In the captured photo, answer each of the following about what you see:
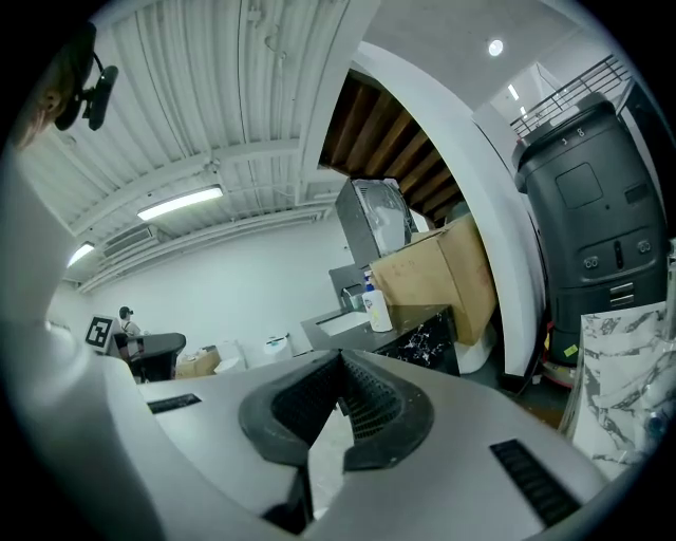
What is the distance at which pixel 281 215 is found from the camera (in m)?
2.621

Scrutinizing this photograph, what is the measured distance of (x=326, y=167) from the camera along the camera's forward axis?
2.058m

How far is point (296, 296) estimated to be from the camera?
2873 mm

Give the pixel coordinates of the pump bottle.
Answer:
[375, 308]

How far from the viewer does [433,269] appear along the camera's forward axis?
545 millimetres

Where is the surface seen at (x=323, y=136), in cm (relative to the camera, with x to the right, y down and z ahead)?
(-19.9, -151.4, 148.0)

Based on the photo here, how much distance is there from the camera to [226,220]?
2.611 m

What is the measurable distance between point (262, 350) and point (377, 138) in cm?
363.4

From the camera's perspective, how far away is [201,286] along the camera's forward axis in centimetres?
236.4

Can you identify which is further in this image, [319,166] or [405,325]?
[319,166]

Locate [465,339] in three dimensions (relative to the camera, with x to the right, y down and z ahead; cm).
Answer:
(49.2, 27.2, 51.2)

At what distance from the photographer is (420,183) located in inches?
82.61

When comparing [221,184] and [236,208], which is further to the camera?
[236,208]

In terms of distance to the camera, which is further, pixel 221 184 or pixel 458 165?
pixel 221 184

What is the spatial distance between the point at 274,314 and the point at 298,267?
975 millimetres

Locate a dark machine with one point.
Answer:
[592, 202]

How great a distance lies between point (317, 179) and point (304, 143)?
2.359ft

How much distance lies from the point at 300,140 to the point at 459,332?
7.022ft

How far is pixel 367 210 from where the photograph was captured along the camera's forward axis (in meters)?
1.355
